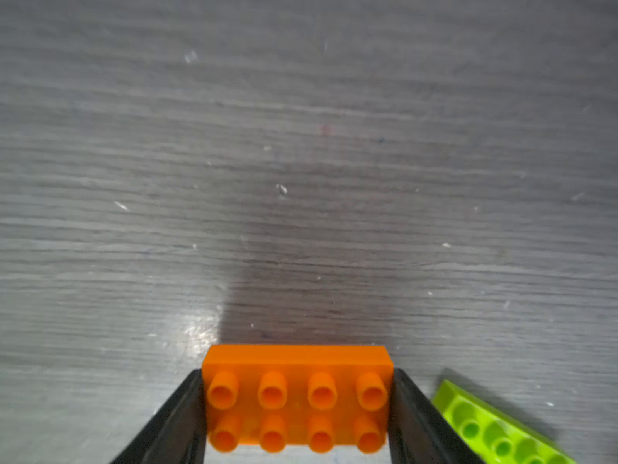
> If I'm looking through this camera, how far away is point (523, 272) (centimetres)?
10.5 centimetres
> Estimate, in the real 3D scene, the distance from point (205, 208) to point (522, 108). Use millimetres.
121 millimetres
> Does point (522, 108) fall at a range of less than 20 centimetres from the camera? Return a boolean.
true
